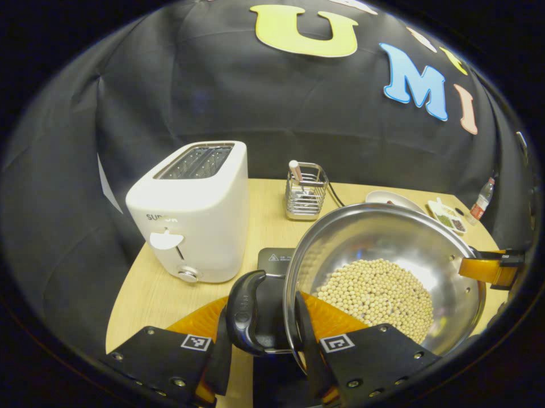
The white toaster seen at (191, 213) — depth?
about 15.2 centimeters
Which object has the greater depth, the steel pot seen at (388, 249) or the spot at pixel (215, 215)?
the steel pot seen at (388, 249)
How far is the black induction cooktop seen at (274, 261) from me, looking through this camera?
about 23.1 centimeters
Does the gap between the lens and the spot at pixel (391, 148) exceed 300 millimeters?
yes
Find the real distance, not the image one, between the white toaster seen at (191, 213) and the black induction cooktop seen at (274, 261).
about 13.4 centimeters
